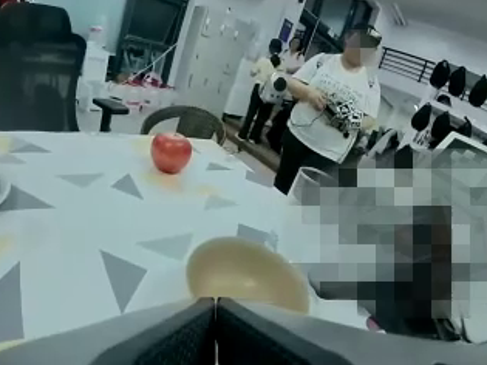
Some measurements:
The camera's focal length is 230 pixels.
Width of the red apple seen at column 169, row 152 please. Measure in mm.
around 72 millimetres
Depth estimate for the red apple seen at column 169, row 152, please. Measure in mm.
around 418 millimetres
